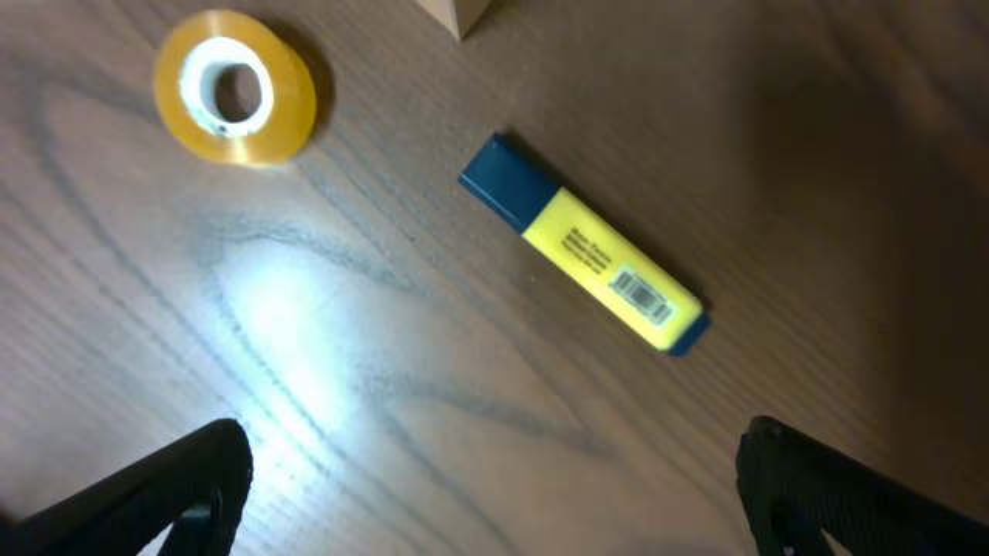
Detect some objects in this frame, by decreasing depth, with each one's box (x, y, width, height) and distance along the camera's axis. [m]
1. yellow highlighter: [459, 134, 250, 223], 0.193 m
2. yellow tape roll: [155, 11, 162, 154], 0.186 m

